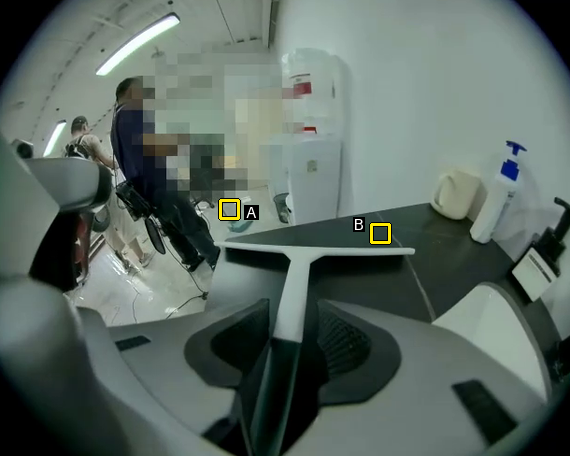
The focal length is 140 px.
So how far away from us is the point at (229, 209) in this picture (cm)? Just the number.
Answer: 219.9
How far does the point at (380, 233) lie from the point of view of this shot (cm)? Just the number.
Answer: 17.8
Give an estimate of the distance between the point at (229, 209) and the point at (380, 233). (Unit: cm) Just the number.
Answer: 229.3
